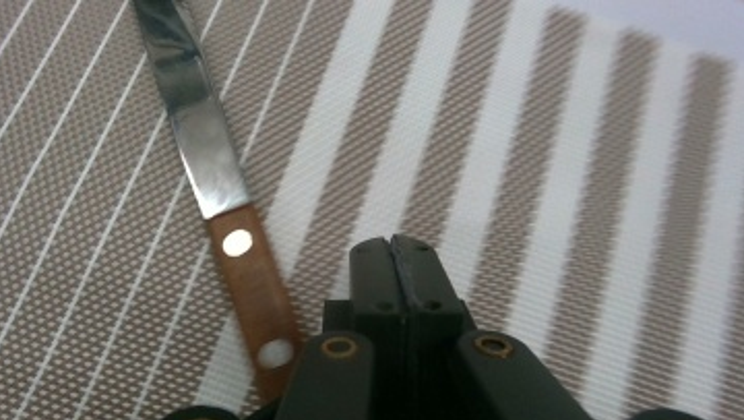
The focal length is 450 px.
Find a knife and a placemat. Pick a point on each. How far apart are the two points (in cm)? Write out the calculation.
Knife: pixel (220, 195), depth ≈ 11.7 cm
Placemat: pixel (548, 207), depth ≈ 12.8 cm
Gap in the image plane ≈ 9.1 cm
Depth gap = 12.8 - 11.7 = 1.1 cm
Total distance = √(gap in the image plane² + depth gap²) = √(9.1² + 1.1²) = 9.2 cm
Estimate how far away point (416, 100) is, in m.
0.133
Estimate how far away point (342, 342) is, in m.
0.074
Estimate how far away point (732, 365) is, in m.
0.123
